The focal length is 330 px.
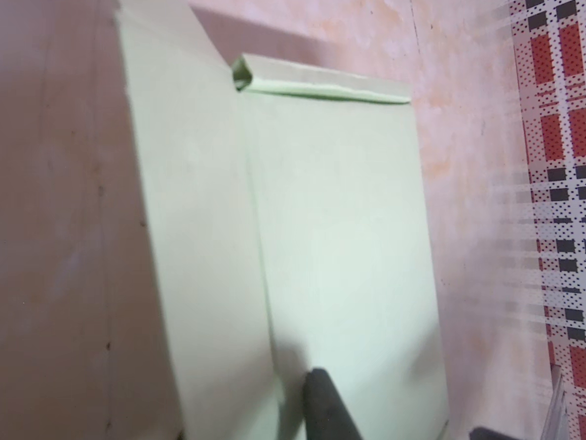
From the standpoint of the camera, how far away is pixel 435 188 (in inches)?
10.77

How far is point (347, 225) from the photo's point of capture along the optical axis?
0.109m

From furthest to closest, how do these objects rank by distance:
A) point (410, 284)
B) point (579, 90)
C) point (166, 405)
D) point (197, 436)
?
point (579, 90)
point (410, 284)
point (166, 405)
point (197, 436)

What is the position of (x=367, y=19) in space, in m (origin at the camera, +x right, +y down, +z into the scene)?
(0.046, -0.118, 0.208)

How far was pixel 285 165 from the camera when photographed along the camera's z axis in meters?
0.088

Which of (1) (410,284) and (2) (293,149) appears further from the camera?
(1) (410,284)

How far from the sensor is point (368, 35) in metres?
0.209

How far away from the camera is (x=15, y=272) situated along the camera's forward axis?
0.264 ft

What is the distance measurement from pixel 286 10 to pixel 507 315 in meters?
0.398

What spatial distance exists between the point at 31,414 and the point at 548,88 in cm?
69.3

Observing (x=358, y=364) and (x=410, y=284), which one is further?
(x=410, y=284)

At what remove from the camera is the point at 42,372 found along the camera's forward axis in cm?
8.5

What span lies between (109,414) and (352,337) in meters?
0.076

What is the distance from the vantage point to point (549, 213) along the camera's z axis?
580 mm

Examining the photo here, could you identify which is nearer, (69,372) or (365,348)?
(69,372)

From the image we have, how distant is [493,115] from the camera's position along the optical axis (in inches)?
15.96

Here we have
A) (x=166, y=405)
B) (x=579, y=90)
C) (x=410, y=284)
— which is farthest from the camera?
(x=579, y=90)

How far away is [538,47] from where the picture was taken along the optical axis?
1.764 feet

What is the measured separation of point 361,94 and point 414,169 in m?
0.047

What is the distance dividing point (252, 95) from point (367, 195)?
55 millimetres

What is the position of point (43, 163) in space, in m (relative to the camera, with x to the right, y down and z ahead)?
(-0.068, -0.014, 0.085)

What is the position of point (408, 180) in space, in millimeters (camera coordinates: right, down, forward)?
(46, -15, 139)

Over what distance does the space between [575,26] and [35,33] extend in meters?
0.675
